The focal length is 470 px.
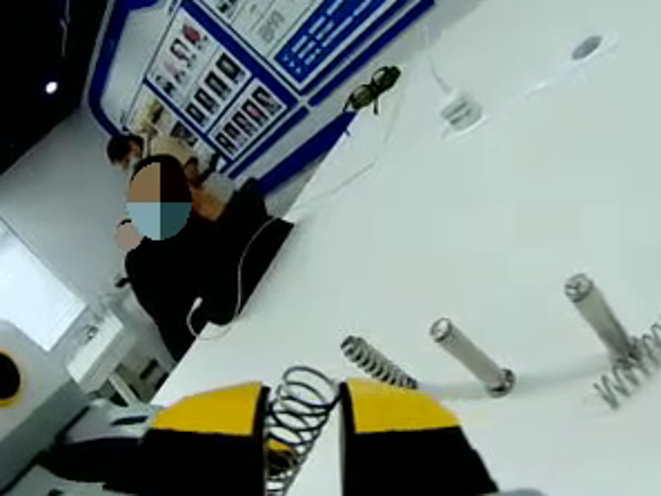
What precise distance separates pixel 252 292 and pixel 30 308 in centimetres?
420.6

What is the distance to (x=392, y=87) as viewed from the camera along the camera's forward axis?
1050mm

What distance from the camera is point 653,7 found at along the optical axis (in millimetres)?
328

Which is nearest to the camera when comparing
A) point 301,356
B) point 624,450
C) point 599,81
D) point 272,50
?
point 624,450

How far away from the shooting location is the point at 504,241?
1.076 ft

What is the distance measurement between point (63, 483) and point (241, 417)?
128 millimetres

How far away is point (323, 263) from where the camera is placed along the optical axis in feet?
1.96

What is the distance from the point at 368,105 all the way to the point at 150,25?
2767 mm

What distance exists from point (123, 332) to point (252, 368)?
65.74 inches

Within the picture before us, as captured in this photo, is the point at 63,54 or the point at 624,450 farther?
the point at 63,54

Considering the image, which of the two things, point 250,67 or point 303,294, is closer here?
point 303,294

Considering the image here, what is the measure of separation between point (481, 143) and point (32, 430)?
0.46 metres

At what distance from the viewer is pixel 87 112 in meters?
4.58

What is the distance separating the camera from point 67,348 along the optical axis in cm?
396.8

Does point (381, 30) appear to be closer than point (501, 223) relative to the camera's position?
No

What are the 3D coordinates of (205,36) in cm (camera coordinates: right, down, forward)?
(-87.3, -145.7, 294.0)

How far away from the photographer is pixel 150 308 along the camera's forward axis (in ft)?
3.94

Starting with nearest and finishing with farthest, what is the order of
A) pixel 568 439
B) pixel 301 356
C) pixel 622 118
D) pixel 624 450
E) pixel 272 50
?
pixel 624 450 → pixel 568 439 → pixel 622 118 → pixel 301 356 → pixel 272 50

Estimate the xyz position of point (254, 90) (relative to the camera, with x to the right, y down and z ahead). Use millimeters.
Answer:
(-540, -1120, 3171)

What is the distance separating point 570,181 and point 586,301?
172mm

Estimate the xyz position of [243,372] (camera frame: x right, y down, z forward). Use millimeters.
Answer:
(-101, 151, 541)

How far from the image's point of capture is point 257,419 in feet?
0.29

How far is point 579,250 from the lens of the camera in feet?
0.84
